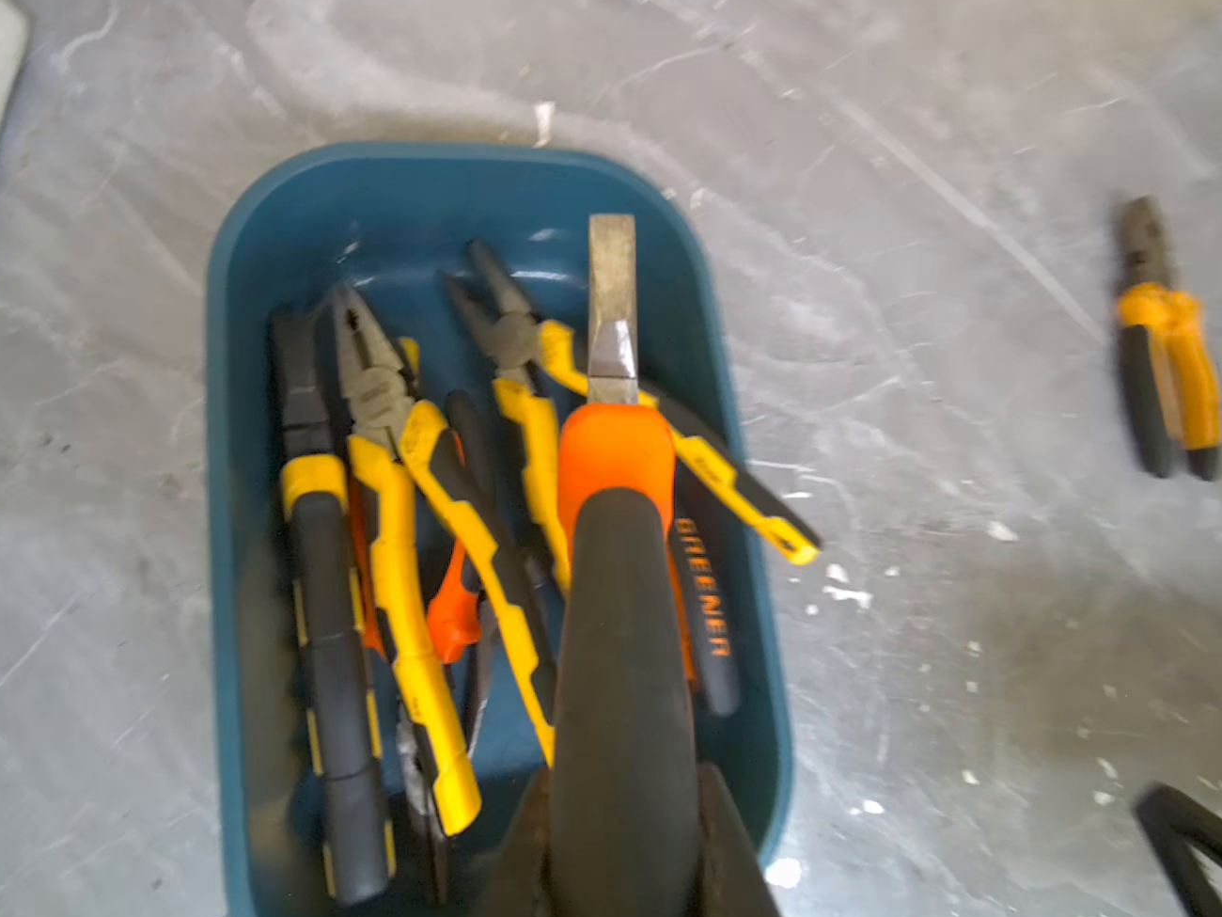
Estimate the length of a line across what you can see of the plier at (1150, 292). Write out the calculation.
Actual size ≈ 14.6 cm
Edge pixels: (1131, 201), (1184, 452)
Apparent size = √((1184 - 1131)² + (452 - 201)²) = 257 px
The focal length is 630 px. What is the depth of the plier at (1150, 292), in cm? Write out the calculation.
Distance from the camera = focal length × actual size / apparent size = 630 × 14.6 / 257 = 35.8 cm
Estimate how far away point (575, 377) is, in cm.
23.2
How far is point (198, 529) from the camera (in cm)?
22.9
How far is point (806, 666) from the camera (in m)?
0.282
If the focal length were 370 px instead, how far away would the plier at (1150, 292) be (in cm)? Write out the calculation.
Distance from the camera = focal length × actual size / apparent size = 370 × 14.6 / 257 = 21.0 cm
